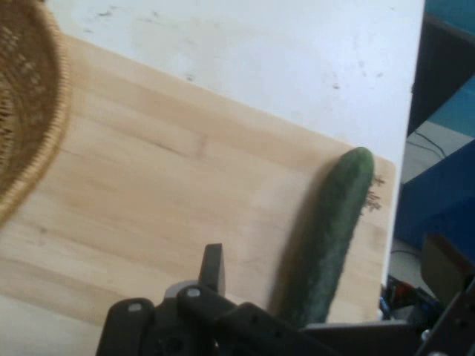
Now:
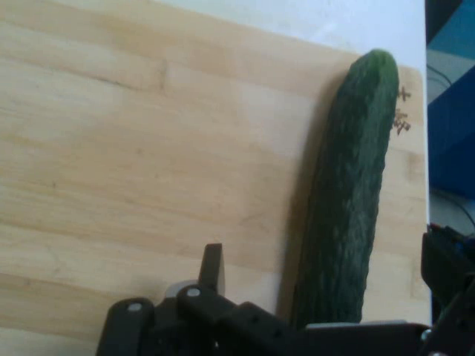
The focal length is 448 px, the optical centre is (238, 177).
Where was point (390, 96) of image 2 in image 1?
[364, 186]
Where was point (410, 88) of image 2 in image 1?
[385, 177]
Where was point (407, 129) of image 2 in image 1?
[377, 208]
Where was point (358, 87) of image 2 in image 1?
[342, 176]
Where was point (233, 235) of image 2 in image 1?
[236, 272]
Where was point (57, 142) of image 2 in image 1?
[121, 188]
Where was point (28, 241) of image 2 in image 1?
[93, 257]
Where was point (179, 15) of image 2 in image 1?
[219, 101]
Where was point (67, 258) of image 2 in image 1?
[118, 272]
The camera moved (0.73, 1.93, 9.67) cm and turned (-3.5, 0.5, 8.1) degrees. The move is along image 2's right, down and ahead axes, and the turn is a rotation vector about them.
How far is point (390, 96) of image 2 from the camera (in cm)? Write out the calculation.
Match in image 1: (364, 186)
Lens distortion: small
With the camera's turn undone = (364, 186) rotated by (3.5, -0.5, -8.1) degrees = (358, 141)
Disparity in y = 141 - 96 = 45 px
Pixels from centre = 141 - 177 = -36 px
Depth = (focal length * move down - pixels from centre * move ahead) / disparity = (448 * 1.93 - (-36) * 9.67) / 45 = (864.64 - (-348.12)) / 45 = 1212.76 / 45 = 27.0 cm
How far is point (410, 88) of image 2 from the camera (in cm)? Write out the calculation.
Match in image 1: (385, 177)
Lens distortion: small
With the camera's turn undone = (385, 177) rotated by (3.5, -0.5, -8.1) degrees = (378, 129)
Disparity in y = 129 - 88 = 41 px
Pixels from centre = 129 - 177 = -48 px
Depth = (focal length * move down - pixels from centre * move ahead) / disparity = (448 * 1.93 - (-48) * 9.67) / 41 = (864.64 - (-464.16)) / 41 = 1328.8 / 41 = 32.4 cm
